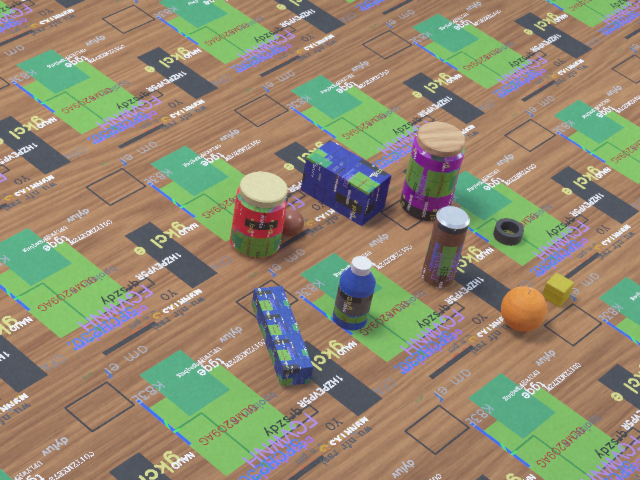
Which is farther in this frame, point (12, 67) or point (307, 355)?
point (12, 67)

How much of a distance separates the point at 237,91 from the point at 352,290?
61.5cm

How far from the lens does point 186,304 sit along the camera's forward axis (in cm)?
253.9

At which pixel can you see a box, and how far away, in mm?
(282, 336), 2466 mm

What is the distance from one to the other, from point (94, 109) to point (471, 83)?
713 mm

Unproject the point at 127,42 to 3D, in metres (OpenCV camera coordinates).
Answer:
(-0.352, -0.361, 3.032)

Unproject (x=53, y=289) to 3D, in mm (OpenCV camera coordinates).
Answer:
(-405, 75, 2520)

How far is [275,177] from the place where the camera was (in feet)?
8.558

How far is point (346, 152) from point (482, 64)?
19.88 inches

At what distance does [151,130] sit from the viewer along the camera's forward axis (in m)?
2.848

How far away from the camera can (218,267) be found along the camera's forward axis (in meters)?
2.612

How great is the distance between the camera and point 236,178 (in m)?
2.785

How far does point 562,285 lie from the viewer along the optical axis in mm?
2650

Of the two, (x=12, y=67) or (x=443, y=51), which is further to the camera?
(x=443, y=51)

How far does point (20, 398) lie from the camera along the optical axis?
234.5 centimetres

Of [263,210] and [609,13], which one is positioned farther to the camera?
[609,13]

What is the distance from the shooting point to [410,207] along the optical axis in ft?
9.061

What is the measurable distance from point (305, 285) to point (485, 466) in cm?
43.0
